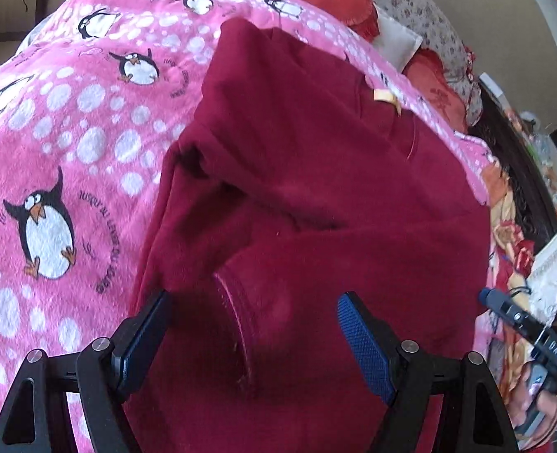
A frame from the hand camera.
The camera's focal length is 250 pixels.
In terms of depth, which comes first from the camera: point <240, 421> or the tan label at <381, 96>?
point <240, 421>

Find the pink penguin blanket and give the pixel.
<51, 147>

